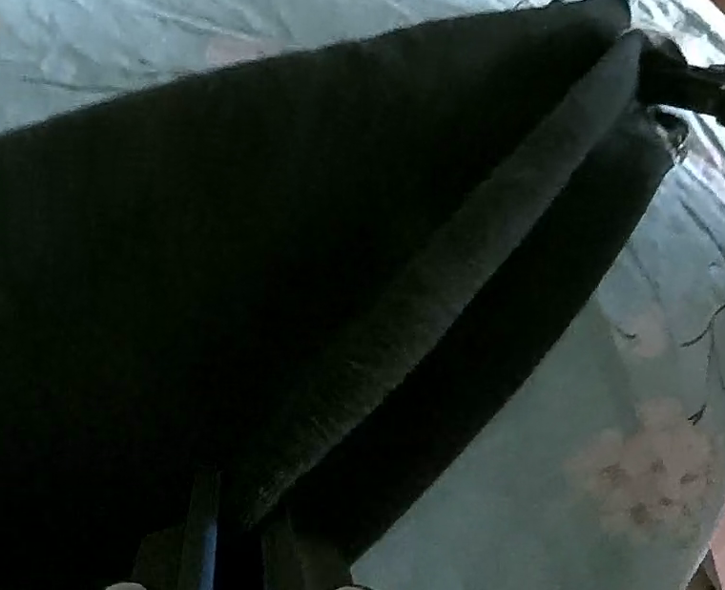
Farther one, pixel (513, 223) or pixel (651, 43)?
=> pixel (651, 43)
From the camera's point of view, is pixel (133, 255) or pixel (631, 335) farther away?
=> pixel (631, 335)
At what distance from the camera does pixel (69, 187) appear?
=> 13.9 centimetres
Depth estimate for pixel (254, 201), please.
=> 15.8 centimetres
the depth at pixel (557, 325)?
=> 18.8 centimetres
